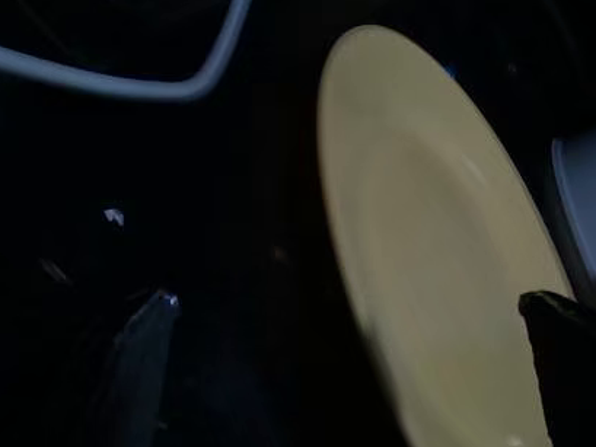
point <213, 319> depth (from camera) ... 14.4 centimetres
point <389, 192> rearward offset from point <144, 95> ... 7.9 centimetres
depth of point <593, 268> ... 39.8 centimetres
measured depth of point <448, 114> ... 27.6 centimetres
